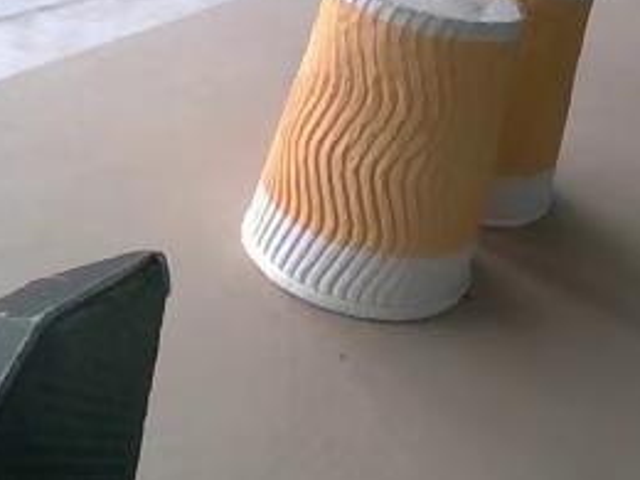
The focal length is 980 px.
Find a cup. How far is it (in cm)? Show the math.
Pixel: (365, 208)
Edge pixels: (286, 103), (491, 172)
Size in the image = sqrt((491 - 286)^2 + (172 - 103)^2) = 216 px
Real size: about 6.0 cm
Depth = focal length * real size / size in the image = 980 * 6.0 / 216 = 27.2 cm
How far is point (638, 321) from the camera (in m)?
0.310
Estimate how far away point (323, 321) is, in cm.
27.0
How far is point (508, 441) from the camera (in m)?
0.246
